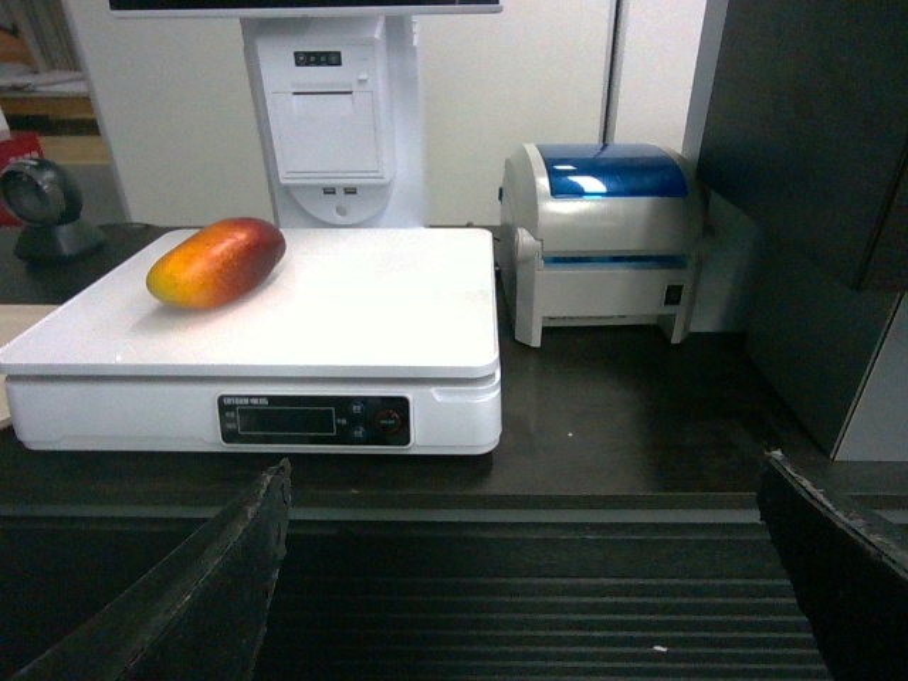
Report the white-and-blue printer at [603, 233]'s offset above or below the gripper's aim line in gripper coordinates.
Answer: Down: 9.4 cm
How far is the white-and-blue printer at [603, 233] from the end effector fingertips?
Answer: ~44.7 cm
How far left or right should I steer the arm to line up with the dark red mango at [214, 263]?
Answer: Left: 20.0 cm
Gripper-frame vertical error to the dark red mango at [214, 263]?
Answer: Down: 8.6 cm
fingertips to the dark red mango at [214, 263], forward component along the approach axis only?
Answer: ~32.6 cm
